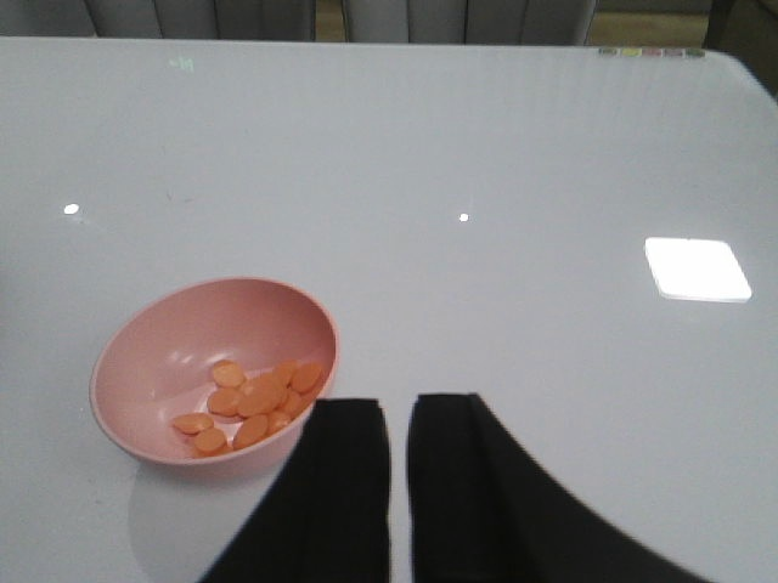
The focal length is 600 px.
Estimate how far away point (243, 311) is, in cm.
39.7
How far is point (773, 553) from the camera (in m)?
0.31
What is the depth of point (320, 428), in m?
0.10
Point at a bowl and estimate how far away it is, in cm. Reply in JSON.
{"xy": [255, 322], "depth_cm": 40.0}
